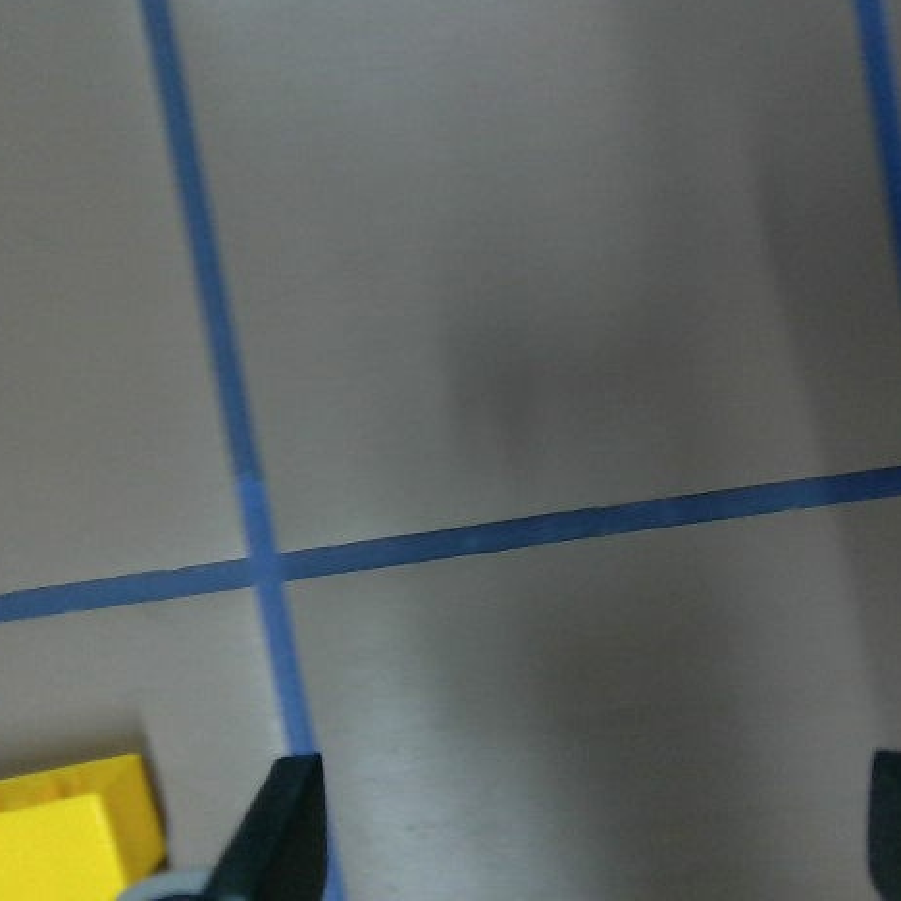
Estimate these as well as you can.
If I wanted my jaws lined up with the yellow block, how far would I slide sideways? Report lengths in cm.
16.2 left
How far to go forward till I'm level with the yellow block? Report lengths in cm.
11.8
